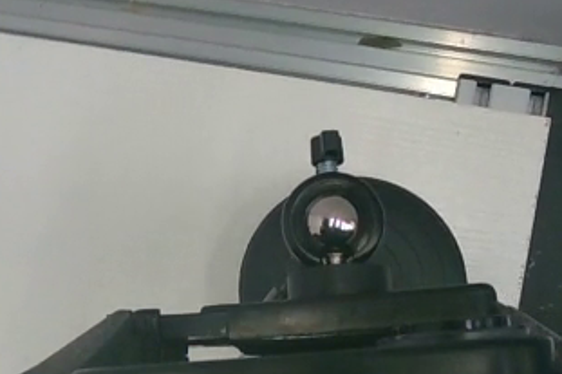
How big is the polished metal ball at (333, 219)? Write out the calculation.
True span ≈ 1.4 cm
Opposite edges: (333, 196), (333, 250)
Span in the image = 250 − 196 = 54 px
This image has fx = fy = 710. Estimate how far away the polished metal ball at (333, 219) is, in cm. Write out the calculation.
Depth = focal length × true span / span in the image = 710 × 1.4 / 54 = 18.4 cm
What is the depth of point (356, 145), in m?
0.378
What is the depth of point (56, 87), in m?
0.404
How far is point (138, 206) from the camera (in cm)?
39.1
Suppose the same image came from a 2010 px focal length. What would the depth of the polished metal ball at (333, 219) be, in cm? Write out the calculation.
Depth = focal length × true span / span in the image = 2010 × 1.4 / 54 = 52.1 cm
